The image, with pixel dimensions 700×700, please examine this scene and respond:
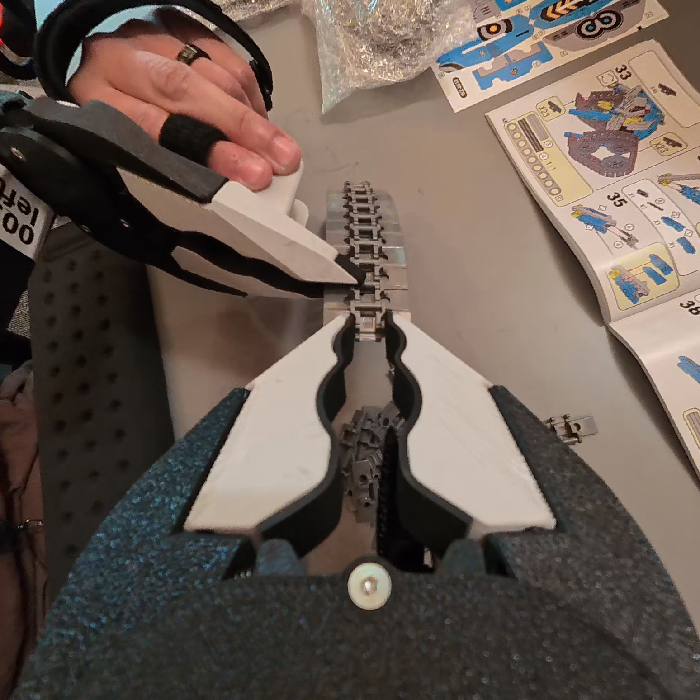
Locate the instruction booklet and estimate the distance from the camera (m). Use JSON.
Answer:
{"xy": [644, 248], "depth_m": 0.211}

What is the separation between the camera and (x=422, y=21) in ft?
0.857

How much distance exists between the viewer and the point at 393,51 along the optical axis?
275 mm

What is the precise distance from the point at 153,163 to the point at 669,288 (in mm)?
279

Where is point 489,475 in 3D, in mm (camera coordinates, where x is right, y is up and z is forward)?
(28, -25, 70)

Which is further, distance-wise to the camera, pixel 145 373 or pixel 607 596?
pixel 145 373

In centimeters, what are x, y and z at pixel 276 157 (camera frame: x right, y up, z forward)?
(-3.2, 8.4, 16.3)

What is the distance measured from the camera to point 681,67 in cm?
24.8

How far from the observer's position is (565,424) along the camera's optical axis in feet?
0.705

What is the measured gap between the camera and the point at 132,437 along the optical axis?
266mm

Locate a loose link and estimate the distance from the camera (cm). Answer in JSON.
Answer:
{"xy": [571, 426], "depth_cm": 21.1}

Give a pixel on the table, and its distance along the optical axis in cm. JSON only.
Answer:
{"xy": [480, 342], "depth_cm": 24.2}

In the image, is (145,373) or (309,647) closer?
(309,647)

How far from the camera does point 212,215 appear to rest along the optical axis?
0.146 meters

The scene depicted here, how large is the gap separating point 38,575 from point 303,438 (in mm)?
379

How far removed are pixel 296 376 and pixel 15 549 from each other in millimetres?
361

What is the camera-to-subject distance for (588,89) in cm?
25.9

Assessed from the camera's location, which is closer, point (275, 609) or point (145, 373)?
point (275, 609)

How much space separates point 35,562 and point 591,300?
1.555ft

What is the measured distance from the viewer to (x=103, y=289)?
0.300 m
